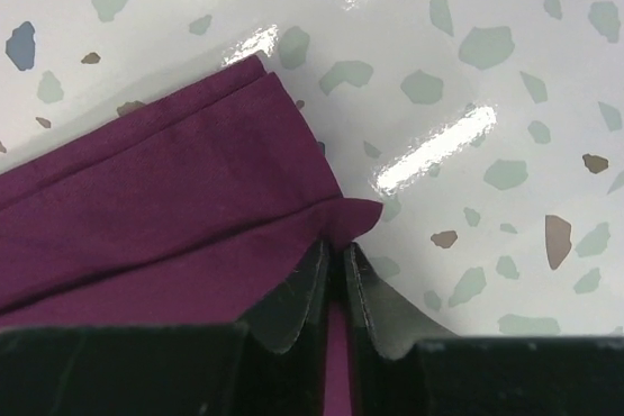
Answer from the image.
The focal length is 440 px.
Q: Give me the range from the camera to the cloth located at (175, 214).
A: Roughly 16.3 centimetres.
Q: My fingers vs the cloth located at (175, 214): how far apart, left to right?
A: 5.9 centimetres to the left.
